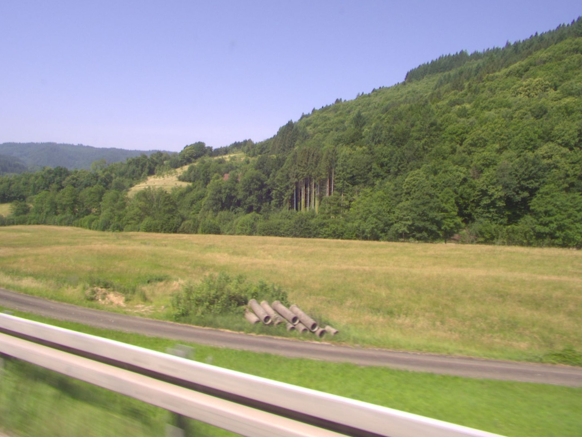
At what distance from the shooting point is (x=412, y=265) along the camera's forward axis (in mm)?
66711

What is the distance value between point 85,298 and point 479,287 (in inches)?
1618

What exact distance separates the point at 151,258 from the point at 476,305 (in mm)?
50863

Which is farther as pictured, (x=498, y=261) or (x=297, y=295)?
(x=498, y=261)

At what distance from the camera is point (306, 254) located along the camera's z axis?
78.6 metres

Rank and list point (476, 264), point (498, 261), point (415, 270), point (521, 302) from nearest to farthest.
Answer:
point (521, 302) → point (415, 270) → point (476, 264) → point (498, 261)

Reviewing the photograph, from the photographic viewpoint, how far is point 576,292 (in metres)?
43.1

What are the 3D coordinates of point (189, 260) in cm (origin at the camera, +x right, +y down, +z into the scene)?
(-1708, 680, 6379)

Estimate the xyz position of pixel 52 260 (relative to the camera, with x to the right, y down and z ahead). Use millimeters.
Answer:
(-40843, 6899, 63834)

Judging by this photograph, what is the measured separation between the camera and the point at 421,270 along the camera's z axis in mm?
56226

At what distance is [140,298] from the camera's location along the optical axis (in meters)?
31.0

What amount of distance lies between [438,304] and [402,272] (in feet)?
40.7

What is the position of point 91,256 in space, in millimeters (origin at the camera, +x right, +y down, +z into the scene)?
(-35928, 6514, 67612)

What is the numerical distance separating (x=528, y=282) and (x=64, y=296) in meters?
48.9

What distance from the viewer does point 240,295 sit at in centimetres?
2987

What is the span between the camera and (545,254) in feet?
263

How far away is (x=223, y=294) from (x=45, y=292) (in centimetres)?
1377

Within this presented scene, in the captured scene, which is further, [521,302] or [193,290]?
[521,302]

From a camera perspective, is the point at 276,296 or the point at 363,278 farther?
the point at 363,278

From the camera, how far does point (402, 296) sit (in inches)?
1732

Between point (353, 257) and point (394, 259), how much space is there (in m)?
7.56

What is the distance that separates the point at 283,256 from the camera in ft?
251

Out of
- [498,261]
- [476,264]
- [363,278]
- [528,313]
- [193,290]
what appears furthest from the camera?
[498,261]
